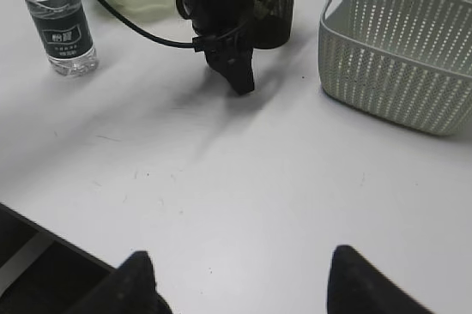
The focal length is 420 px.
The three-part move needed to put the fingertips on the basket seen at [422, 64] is 17.9 cm right, 1.3 cm up and 32.0 cm forward.
